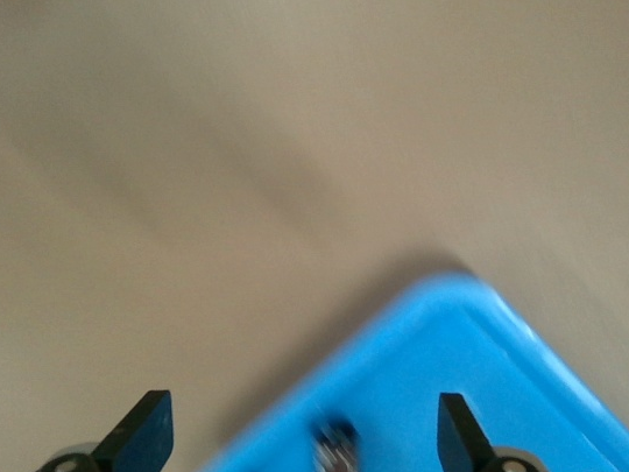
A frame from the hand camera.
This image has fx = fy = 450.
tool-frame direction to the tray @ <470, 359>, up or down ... down
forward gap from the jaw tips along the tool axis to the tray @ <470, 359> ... 12.7 cm
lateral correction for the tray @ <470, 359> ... right by 9.9 cm
